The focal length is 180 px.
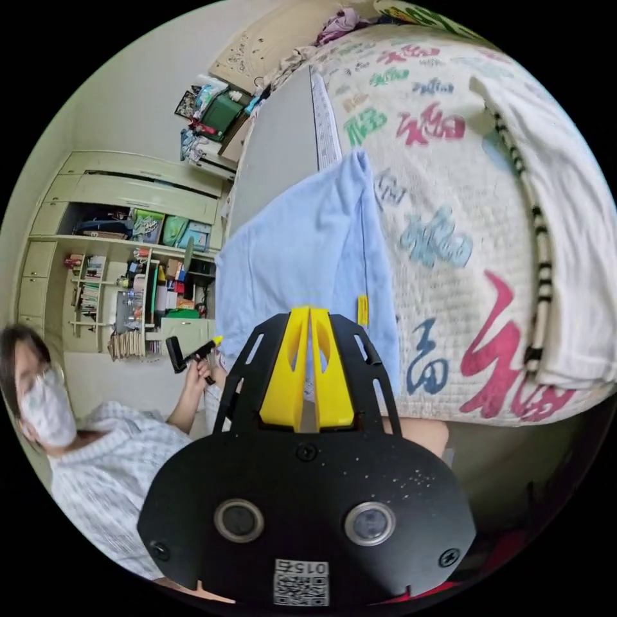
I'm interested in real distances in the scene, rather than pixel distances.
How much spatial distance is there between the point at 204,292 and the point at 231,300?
271.1cm

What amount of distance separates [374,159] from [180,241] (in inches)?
110.61

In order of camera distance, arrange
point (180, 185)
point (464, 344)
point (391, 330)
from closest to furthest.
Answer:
1. point (464, 344)
2. point (391, 330)
3. point (180, 185)

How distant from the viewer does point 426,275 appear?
21.7 cm

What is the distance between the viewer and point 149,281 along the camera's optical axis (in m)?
1.83

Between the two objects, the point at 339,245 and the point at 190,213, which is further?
the point at 190,213

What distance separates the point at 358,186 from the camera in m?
0.27

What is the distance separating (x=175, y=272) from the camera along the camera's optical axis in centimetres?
208.7

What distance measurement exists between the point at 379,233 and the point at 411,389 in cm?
23.9

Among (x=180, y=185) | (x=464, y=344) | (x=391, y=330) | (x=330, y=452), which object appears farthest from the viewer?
(x=180, y=185)

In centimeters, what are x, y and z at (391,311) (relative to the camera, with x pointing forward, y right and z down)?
(24.4, 11.5, -0.5)

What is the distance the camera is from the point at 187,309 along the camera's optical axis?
234.5 cm

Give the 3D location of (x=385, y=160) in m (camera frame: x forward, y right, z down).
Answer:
(0.247, 0.136, -0.282)

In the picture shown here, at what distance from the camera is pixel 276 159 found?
49.6 cm

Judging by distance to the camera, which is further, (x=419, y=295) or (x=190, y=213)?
(x=190, y=213)

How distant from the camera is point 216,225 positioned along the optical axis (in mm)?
2404

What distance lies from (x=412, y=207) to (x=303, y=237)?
199 millimetres

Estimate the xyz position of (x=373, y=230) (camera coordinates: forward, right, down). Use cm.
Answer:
(26.1, 9.8, -13.3)

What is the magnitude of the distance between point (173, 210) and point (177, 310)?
1.45m

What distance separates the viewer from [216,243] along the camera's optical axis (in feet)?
7.97

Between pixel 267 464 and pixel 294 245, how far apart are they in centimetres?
34.9

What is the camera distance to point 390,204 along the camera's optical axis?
248mm

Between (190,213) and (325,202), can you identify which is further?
(190,213)
